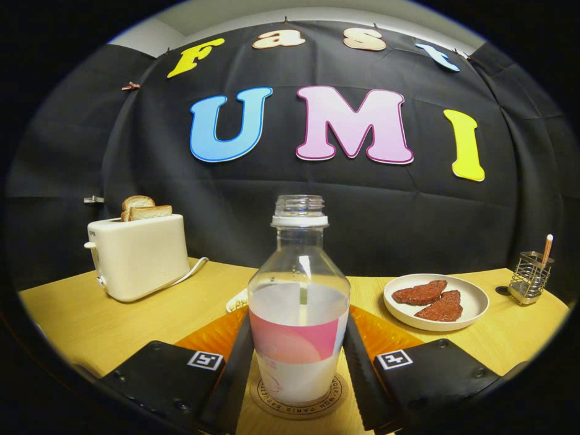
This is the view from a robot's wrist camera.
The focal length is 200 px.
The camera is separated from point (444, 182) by 47.1 centimeters.
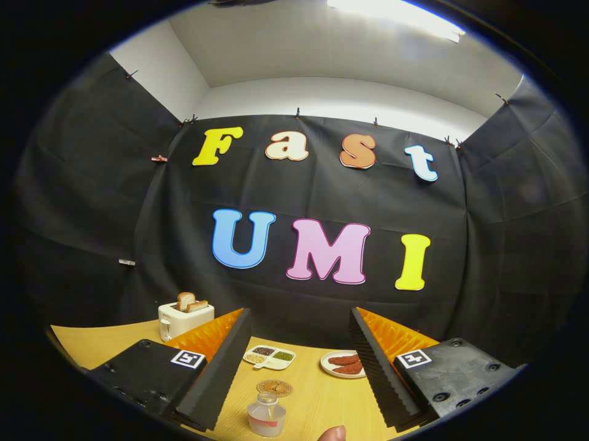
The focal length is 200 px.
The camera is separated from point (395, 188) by 90.9 centimeters.
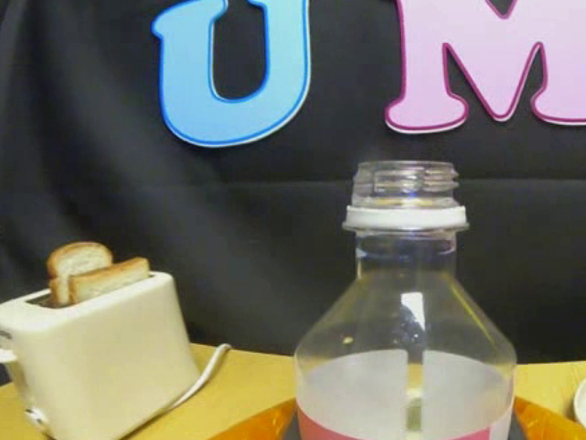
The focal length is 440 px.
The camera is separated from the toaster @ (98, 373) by 37.0 centimeters.
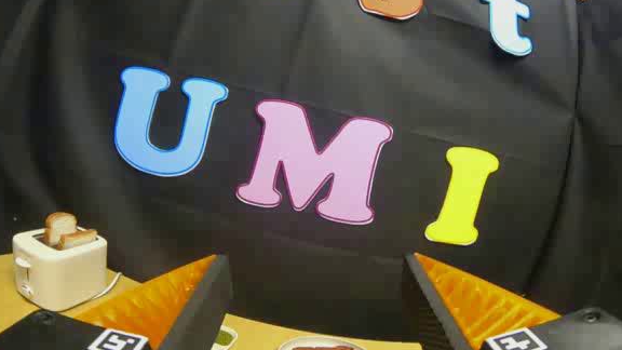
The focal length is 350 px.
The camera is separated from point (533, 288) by 85.0 centimeters.
